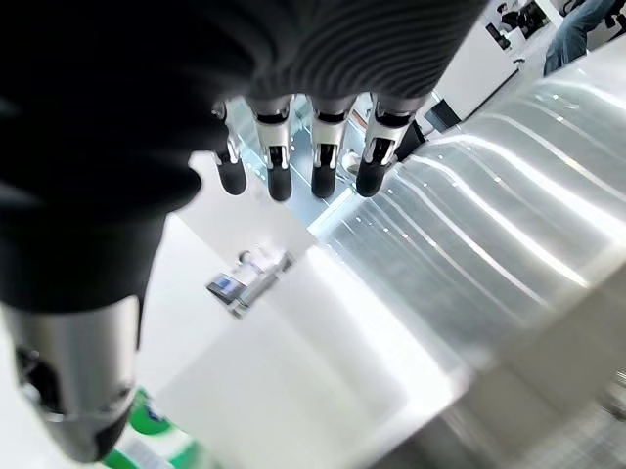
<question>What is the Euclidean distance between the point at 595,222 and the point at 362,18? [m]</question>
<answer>Approximately 0.358 m</answer>
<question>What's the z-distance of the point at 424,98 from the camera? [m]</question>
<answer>Approximately 0.099 m</answer>
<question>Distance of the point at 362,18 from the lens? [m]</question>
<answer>Approximately 0.065 m</answer>
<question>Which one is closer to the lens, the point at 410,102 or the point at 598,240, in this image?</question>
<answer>The point at 410,102</answer>
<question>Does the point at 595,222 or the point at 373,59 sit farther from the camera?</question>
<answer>The point at 595,222</answer>
